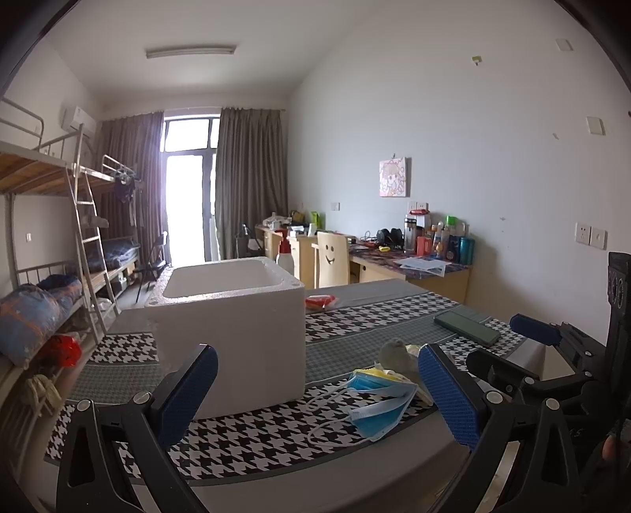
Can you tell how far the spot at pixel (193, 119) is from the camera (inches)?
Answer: 119.9 in
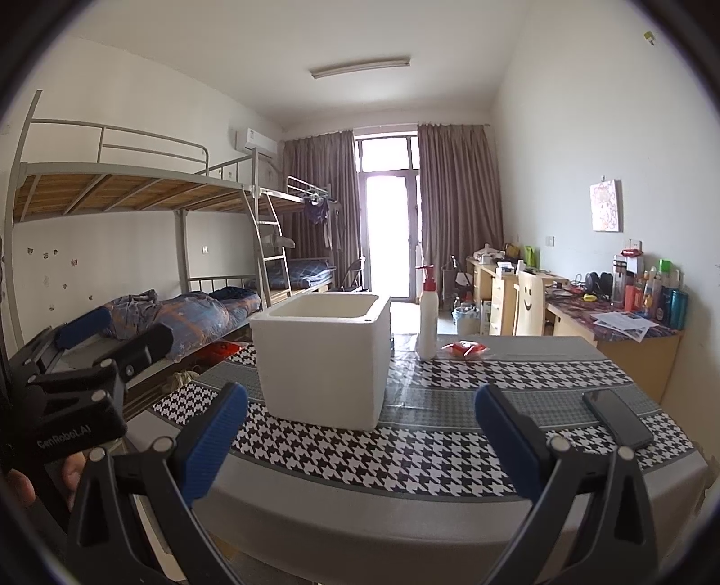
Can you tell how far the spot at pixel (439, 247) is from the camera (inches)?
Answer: 147.9 in
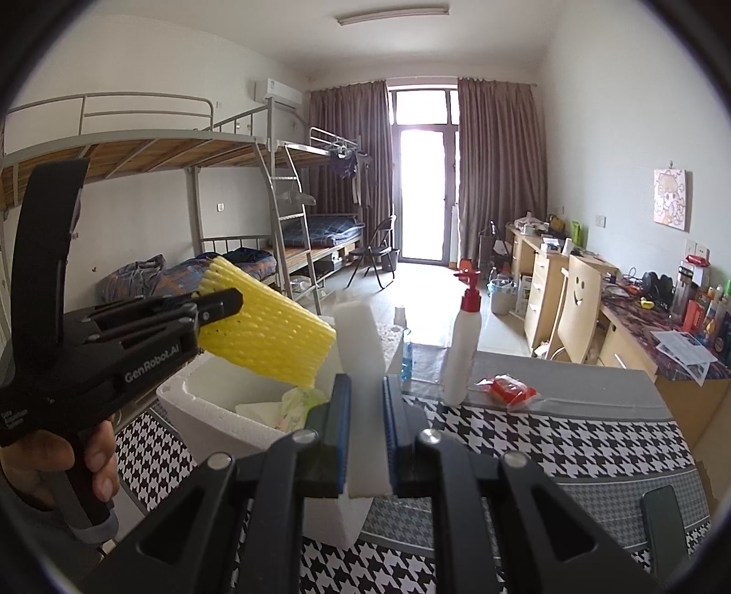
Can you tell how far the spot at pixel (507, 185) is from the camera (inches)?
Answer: 118.1 in
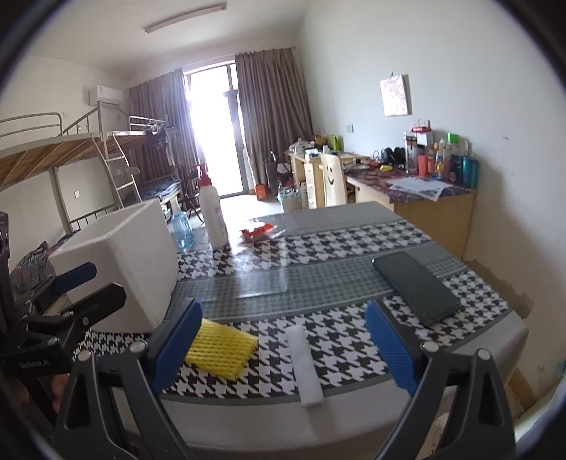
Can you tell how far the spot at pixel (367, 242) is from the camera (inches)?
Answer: 16.9 in
